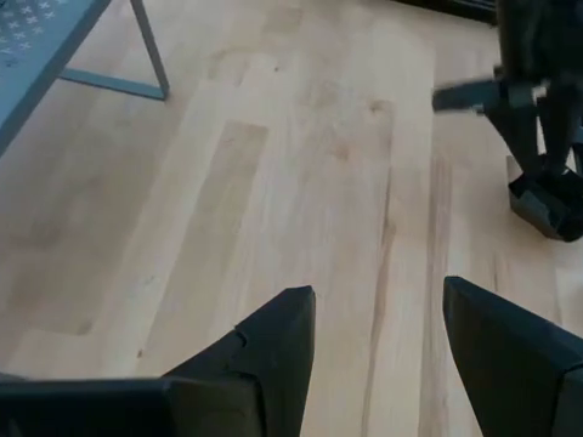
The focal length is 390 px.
If this photo were printed across a two-page spread, which page would the grey perforated stand at (21, 67) be on, left or right? Format: JSON

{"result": "left"}

Sliding the camera sideways to get the black mini plate at (555, 203) out of the shot quickest, which way should it move, left or right? Format: JSON

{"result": "left"}

